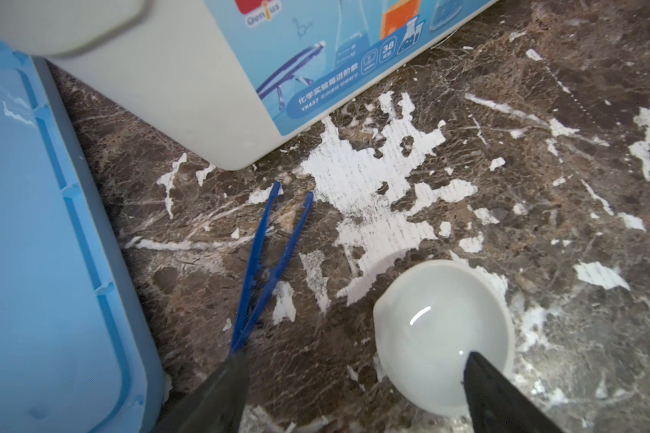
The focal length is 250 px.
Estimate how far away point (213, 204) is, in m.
0.173
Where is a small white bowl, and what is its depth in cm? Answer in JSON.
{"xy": [442, 317], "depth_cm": 13.1}
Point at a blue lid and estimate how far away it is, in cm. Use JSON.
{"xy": [81, 375], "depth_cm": 14.8}
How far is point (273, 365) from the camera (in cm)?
14.6
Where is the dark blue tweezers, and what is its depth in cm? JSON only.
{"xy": [245, 323], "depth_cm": 15.0}
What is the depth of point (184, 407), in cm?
6.9
